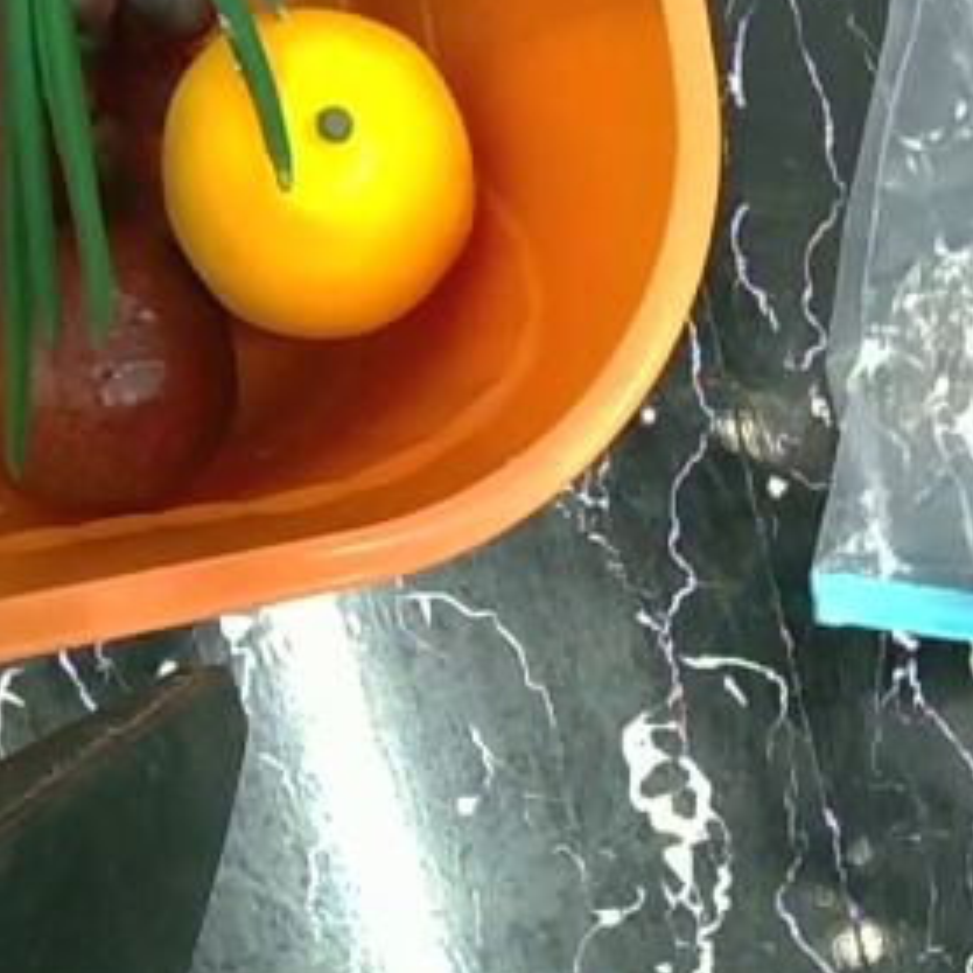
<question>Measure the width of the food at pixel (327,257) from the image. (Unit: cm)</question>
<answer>I'd put it at 5.9 cm.</answer>
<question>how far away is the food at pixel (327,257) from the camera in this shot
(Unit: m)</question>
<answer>About 0.262 m from the camera.</answer>
